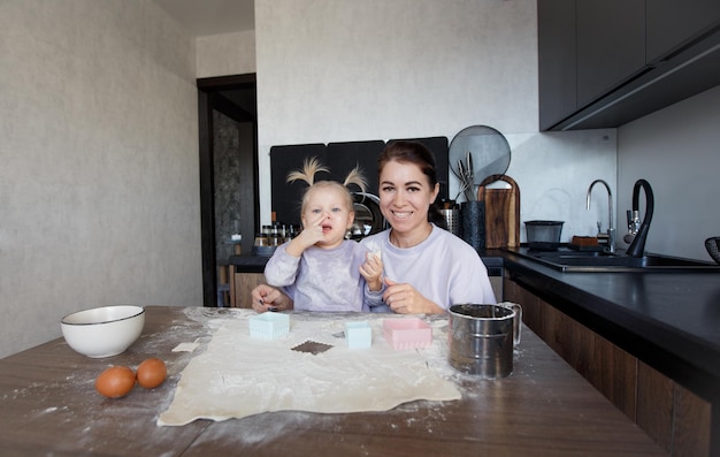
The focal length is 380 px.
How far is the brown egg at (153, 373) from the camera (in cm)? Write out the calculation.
Endpoints: (151, 357), (151, 389)
True size ≈ 5.1 cm
Size in the image = 389 - 357 = 32 px
Depth = focal length · true size / size in the image = 380 · 5.1 / 32 = 60.6 cm
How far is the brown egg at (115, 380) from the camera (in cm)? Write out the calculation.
Endpoints: (94, 382), (135, 382)
True size ≈ 6.4 cm
Size in the image = 135 - 94 = 41 px
Depth = focal length · true size / size in the image = 380 · 6.4 / 41 = 59.3 cm
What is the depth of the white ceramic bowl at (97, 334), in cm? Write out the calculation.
Endpoints: (62, 333), (144, 322)
True size ≈ 16.4 cm
Size in the image = √((144 - 62)² + (333 - 322)²) = 83 px
Depth = focal length · true size / size in the image = 380 · 16.4 / 83 = 75.1 cm
